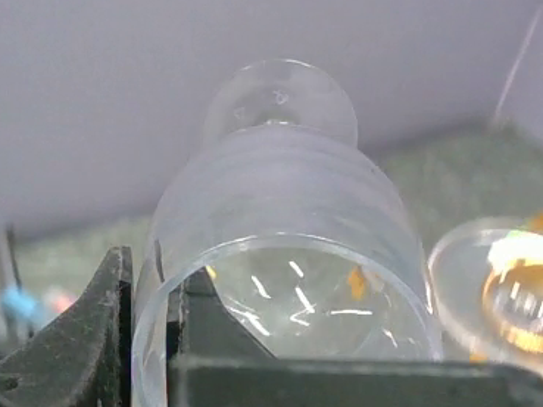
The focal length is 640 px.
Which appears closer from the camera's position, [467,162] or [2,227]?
[2,227]

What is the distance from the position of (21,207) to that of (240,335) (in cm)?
66.0

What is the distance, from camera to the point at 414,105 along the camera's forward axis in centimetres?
88.7

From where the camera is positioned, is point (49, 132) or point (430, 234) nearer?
point (49, 132)

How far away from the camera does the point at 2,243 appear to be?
0.686 m

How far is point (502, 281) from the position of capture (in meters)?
0.253

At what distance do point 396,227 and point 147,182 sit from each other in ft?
2.066

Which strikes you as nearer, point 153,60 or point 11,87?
point 11,87

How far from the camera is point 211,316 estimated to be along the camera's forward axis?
0.102 metres

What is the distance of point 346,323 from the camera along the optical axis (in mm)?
158

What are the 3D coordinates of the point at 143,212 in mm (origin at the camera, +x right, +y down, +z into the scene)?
(-160, 11, 777)

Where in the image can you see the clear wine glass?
(278, 225)

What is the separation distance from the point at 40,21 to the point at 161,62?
135mm

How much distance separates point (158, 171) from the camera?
2.460ft

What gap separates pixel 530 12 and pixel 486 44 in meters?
0.070

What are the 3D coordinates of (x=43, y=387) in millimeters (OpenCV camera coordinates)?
(-26, 21, 71)

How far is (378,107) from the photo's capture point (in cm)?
86.1

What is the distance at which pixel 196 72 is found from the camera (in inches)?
27.21
